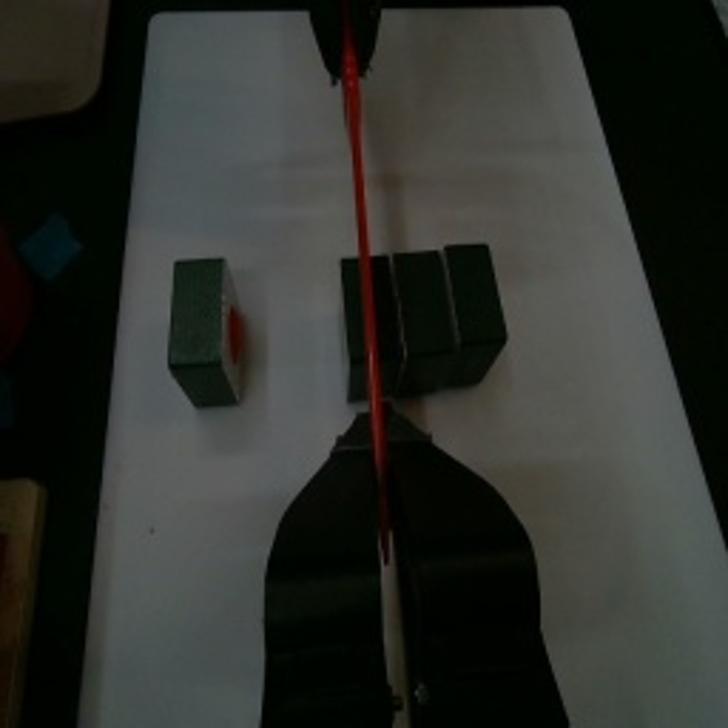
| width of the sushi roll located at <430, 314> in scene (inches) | 0.7 |
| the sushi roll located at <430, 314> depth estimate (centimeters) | 16.4 |
